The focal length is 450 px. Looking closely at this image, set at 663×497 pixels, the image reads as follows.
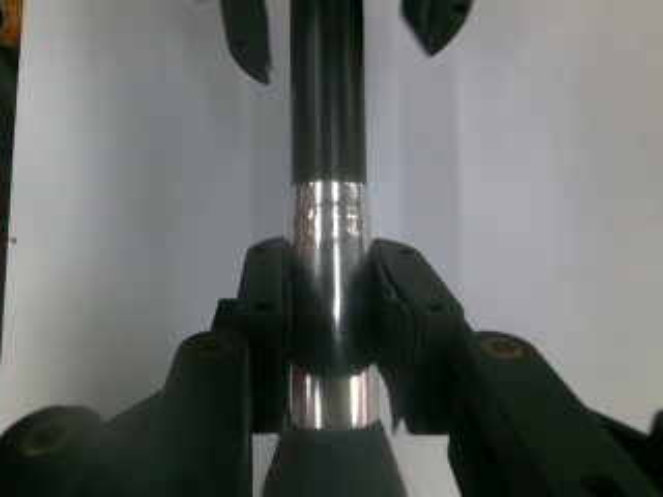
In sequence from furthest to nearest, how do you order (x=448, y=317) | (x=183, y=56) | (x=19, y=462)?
(x=183, y=56)
(x=448, y=317)
(x=19, y=462)

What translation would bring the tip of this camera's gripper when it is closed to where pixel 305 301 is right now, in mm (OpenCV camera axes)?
(-3, 4, -27)

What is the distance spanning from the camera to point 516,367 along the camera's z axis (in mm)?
67

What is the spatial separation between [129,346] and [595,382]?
0.540 ft

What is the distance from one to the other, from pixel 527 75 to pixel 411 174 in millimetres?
53

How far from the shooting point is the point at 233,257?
6.24 inches

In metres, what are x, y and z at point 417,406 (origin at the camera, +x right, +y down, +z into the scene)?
(0.014, 0.026, 0.077)

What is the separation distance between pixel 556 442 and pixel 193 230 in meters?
0.132

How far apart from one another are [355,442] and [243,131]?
0.374 ft

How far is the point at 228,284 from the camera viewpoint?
158 mm

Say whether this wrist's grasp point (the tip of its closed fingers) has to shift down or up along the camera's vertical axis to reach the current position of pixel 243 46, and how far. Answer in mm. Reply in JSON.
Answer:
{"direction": "up", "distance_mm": 53}

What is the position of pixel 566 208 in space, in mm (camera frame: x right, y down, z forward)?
(81, -14, 164)

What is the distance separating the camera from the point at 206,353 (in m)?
0.067

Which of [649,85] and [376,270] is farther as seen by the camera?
[649,85]

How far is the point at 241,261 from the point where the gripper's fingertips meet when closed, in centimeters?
5.5

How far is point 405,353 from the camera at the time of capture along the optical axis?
0.077 meters

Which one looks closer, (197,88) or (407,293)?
(407,293)

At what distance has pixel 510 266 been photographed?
0.536 ft

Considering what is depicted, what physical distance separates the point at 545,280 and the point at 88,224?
6.46 inches

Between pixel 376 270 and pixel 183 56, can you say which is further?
pixel 183 56

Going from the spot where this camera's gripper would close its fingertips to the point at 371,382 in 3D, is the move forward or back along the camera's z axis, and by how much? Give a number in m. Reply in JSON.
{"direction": "back", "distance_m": 0.024}

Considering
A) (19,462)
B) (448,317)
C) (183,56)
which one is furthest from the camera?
(183,56)

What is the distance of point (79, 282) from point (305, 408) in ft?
0.370

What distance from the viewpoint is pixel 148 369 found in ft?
0.515

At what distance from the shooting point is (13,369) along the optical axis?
15.4cm

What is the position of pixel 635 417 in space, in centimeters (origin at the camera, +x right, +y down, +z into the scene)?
(10.4, 5.8, 16.5)

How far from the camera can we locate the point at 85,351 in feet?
0.511
